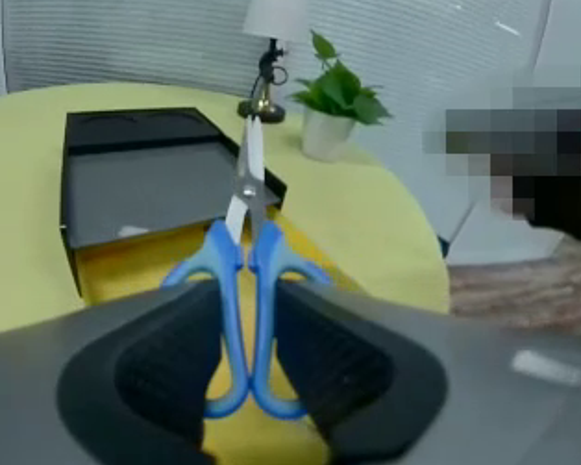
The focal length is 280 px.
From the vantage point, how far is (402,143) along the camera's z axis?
1.058 meters

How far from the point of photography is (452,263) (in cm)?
166.0

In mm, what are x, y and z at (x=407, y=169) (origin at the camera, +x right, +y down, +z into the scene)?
(496, -240, 1138)

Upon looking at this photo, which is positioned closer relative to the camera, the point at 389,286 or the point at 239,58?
the point at 389,286

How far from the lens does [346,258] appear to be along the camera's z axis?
0.341 metres

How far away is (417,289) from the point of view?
326mm

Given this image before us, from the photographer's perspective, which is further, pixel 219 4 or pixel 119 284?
pixel 219 4

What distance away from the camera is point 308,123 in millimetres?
494

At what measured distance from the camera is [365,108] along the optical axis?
46.7 centimetres

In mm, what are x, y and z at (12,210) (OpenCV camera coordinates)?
(-316, -1, 232)

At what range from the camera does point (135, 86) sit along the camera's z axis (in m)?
0.660

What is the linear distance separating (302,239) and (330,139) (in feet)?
0.926

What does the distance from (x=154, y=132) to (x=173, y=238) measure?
0.141 m

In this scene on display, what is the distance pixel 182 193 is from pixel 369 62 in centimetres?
86.7

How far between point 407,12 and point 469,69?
35.5 cm

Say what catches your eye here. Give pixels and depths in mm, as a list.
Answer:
- box (126, 178): 245 mm

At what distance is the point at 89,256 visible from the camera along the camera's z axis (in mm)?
227

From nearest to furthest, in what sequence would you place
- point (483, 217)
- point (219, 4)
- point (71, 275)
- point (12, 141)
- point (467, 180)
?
1. point (71, 275)
2. point (12, 141)
3. point (219, 4)
4. point (467, 180)
5. point (483, 217)
